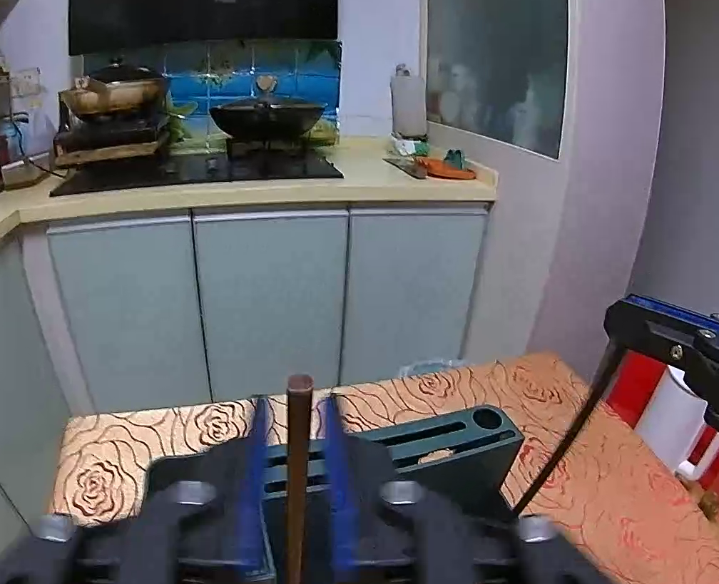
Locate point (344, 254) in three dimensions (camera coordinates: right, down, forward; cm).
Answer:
(-3.5, -9.1, 107.5)

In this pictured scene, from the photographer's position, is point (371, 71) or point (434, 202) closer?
point (434, 202)

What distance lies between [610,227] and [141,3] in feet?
4.648

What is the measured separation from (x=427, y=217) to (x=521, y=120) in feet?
1.137

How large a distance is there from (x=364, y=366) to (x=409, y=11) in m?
1.225

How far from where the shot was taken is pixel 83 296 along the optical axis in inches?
36.71

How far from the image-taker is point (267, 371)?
3.857 feet

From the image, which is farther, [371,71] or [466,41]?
[371,71]

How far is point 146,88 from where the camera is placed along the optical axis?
0.954 meters

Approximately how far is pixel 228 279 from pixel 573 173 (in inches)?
32.34

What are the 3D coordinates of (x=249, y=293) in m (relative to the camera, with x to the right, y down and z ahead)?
(-0.269, 0.003, 1.054)

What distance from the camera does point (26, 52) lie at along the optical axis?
100.3 cm

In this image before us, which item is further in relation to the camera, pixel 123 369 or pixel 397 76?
pixel 397 76

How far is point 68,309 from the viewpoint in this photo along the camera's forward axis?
0.933 m

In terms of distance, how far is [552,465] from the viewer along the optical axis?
9.37 inches

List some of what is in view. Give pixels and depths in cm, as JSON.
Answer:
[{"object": "rose-patterned table", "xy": [620, 514], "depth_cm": 35.6}, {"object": "dark teal utensil holder", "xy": [441, 446], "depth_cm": 23.0}, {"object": "brown chopstick", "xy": [299, 471], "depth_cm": 11.3}]

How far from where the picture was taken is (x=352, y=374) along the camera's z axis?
1.253 metres

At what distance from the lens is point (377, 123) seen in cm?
150.2
